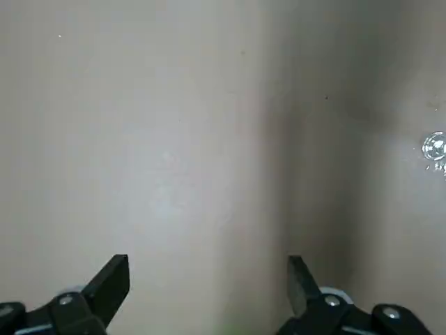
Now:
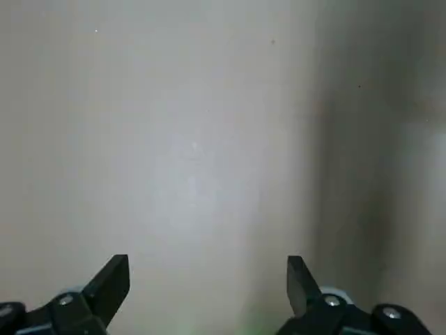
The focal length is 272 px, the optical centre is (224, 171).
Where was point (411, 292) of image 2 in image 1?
[377, 293]
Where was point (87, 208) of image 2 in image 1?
[51, 221]
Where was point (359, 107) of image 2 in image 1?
[327, 118]
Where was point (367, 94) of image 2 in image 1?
[334, 106]
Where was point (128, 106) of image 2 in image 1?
[95, 115]
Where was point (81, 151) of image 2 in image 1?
[44, 162]
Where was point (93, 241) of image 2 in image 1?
[58, 256]
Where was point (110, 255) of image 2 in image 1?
[77, 271]
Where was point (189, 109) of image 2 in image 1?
[160, 118]
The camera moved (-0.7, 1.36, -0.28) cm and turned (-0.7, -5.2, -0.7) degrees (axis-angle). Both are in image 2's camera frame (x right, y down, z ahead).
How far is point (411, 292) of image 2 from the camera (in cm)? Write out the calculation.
Match in image 1: (377, 293)
Lens distortion: small
Without the rotation = (377, 293) rotated by (0.7, 5.2, 0.7) degrees = (409, 298)
Disparity in y = 298 - 292 = 6 px, too small to triangulate
Estimated depth: about 60.6 cm
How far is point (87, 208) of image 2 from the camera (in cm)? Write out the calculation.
Match in image 1: (51, 221)
Lens distortion: small
Without the rotation = (51, 221) rotated by (0.7, 5.2, 0.7) degrees = (84, 213)
Disparity in y = 213 - 208 = 5 px, too small to triangulate
Estimated depth: about 64.2 cm
